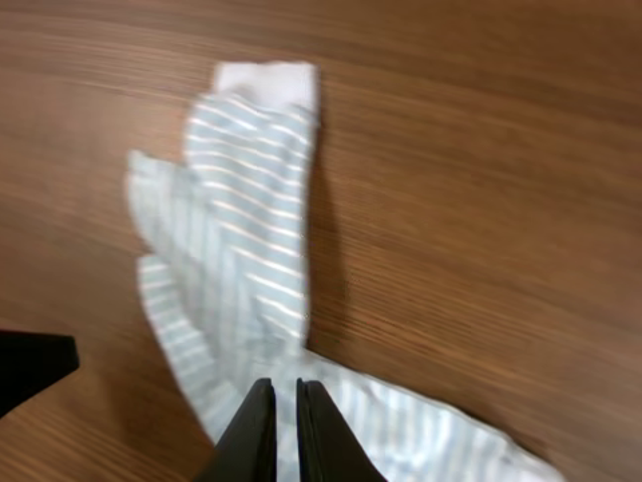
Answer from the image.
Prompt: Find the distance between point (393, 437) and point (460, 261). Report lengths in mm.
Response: 104 mm.

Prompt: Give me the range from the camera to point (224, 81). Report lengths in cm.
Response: 27.9 cm.

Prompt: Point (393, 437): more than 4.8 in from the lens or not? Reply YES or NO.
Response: YES.

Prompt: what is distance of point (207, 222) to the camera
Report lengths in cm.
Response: 25.0 cm.

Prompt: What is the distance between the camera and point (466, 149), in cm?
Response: 24.9 cm.

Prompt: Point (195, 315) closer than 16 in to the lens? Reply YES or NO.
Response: YES.

